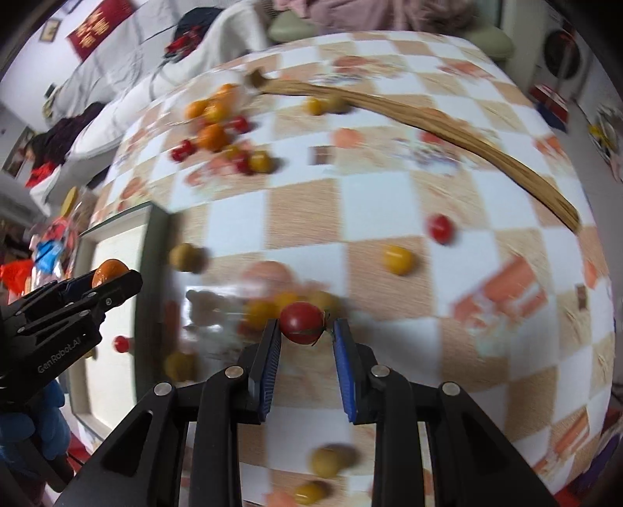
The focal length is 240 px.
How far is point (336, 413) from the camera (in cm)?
15.1
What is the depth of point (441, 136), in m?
0.187
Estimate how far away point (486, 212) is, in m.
0.161
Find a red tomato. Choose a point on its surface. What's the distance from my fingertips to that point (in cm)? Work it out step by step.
Where the fingertips would meet: at (307, 332), depth: about 12.9 cm
Red tomato: at (302, 322), depth: about 11.4 cm
Forward = object depth - fingertip depth = 11.4 - 12.9 = -1.5 cm
Right of the fingertips: about -0.3 cm
Down from the fingertips: about -0.9 cm
Total distance = sqrt(forward^2 + right^2 + down^2) = sqrt((-1.5)^2 + (-0.3)^2 + (-0.9)^2) = 1.8 cm
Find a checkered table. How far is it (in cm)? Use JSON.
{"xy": [389, 195], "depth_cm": 18.7}
